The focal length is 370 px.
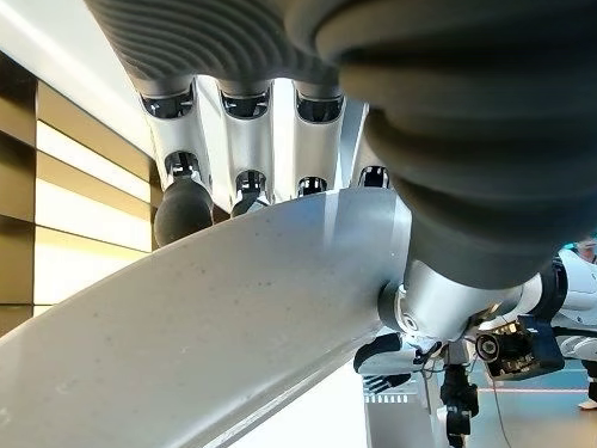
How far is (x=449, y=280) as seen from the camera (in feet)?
0.28

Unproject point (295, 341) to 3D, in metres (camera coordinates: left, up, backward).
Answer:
(0.001, -0.031, -0.095)

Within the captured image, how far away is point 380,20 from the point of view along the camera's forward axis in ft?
0.18

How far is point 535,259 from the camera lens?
0.07 meters

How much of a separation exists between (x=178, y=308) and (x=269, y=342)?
0.081ft

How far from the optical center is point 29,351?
0.231 feet

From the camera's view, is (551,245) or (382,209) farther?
(382,209)

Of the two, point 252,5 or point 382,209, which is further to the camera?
point 382,209

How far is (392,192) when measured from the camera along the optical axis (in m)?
0.11

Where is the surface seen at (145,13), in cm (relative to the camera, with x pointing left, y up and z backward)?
(3.1, 4.2, -7.8)

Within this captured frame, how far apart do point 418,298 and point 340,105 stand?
71mm

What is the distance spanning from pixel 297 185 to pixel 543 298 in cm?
28.0

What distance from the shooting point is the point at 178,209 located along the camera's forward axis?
0.12m

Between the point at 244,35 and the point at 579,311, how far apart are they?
382mm

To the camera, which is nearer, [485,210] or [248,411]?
[485,210]

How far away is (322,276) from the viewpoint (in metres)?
0.10

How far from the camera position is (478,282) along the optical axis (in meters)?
0.08

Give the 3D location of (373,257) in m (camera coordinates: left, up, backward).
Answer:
(-0.021, -0.010, -0.108)

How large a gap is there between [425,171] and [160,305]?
60 mm

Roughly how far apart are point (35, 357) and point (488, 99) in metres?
0.09

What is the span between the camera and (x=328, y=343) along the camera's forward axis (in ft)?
0.33
